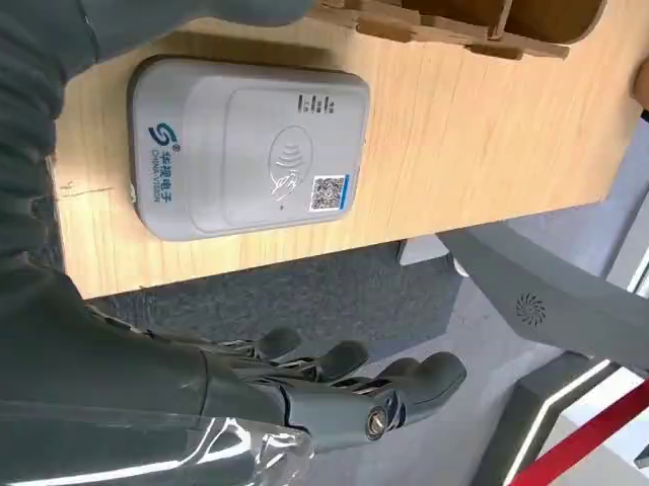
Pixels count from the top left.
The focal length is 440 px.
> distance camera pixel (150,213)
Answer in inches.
8.7 in
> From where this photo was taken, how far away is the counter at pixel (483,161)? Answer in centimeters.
39.0 cm
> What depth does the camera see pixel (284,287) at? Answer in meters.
1.350 m
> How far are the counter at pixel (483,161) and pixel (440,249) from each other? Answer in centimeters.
130.1 cm
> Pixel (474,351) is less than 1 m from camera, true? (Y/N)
N
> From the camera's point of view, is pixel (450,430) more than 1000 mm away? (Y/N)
Y
